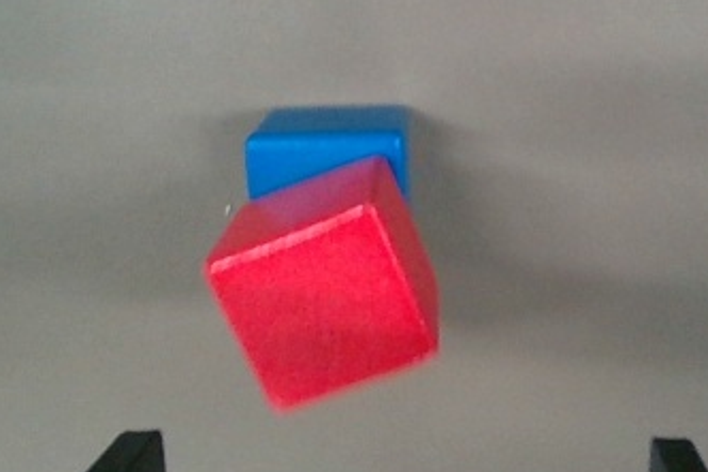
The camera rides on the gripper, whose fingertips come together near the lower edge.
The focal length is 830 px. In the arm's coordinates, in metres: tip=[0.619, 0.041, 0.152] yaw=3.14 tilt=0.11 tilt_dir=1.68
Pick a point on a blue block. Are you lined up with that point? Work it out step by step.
Blue block: pixel (333, 148)
Where the gripper would land: (425, 326)
Gap right in the image: about -0.029 m
Gap up in the image: about 0.040 m
Image right, in the arm's axes = (cos(yaw), sin(yaw)) = (cos(3.14), sin(3.14)) = (-1.000, 0.002)
Image up, in the arm's axes = (-sin(yaw), cos(yaw)) = (-0.002, -1.000)
Move = gap right * image right + gap up * image up = -0.029 * (-1.000, 0.002) + 0.040 * (-0.002, -1.000) = (0.029, -0.040) m
Target = tip + move = (0.619, 0.041) + (0.029, -0.040) = (0.648, 0.001) m
Distance to move = sqrt(0.029^2 + (-0.040)^2) = 0.049 m
Lined up (within 0.02 m)? 0.049 >= 0.02, so no
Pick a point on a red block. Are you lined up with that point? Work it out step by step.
Red block: pixel (323, 310)
Where the gripper would land: (425, 326)
Gap right in the image: about -0.028 m
Gap up in the image: about 0.006 m
Image right, in the arm's axes = (cos(yaw), sin(yaw)) = (cos(3.14), sin(3.14)) = (-1.000, 0.002)
Image up, in the arm's axes = (-sin(yaw), cos(yaw)) = (-0.002, -1.000)
Move = gap right * image right + gap up * image up = -0.028 * (-1.000, 0.002) + 0.006 * (-0.002, -1.000) = (0.028, -0.006) m
Target = tip + move = (0.619, 0.041) + (0.028, -0.006) = (0.647, 0.035) m
Distance to move = sqrt(0.028^2 + (-0.006)^2) = 0.029 m
Lined up (within 0.02 m)? 0.029 >= 0.02, so no
